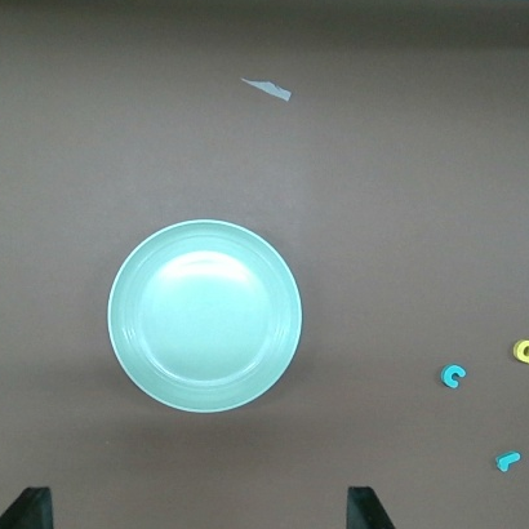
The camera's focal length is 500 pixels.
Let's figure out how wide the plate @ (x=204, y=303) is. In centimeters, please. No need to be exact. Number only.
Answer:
20
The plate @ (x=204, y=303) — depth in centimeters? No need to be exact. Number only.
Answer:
53
